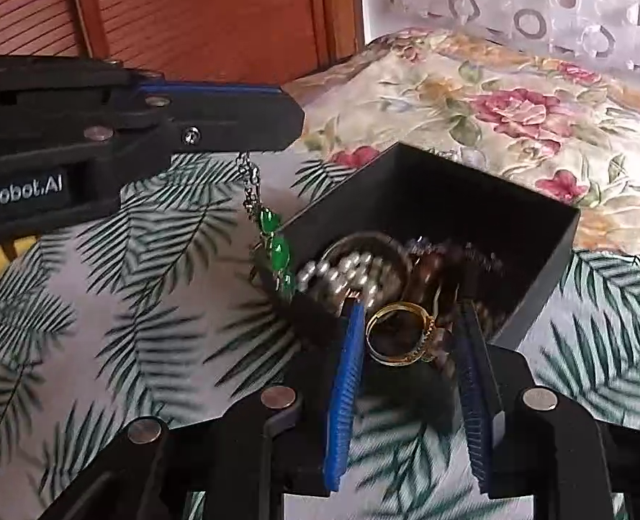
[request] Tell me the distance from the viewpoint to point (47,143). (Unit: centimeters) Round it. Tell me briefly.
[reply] Close to 7 cm.
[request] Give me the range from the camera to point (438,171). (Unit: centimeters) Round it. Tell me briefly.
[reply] The depth is 26 cm.
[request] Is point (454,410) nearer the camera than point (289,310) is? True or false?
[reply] true
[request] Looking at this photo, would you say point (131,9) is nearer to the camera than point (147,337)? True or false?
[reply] false
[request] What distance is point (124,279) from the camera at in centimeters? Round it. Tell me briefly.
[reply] 32 cm or so.
